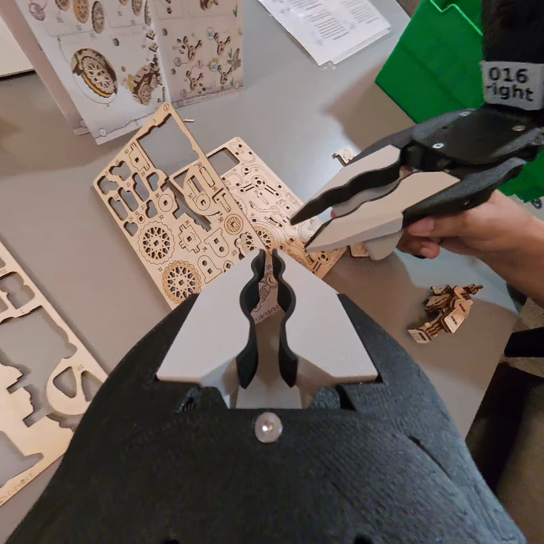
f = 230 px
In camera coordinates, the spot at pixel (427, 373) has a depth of 24 cm.
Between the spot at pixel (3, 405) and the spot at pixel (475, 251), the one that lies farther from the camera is the spot at pixel (475, 251).
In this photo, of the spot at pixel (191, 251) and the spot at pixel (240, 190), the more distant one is the spot at pixel (240, 190).
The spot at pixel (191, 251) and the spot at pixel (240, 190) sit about 9 cm from each other.
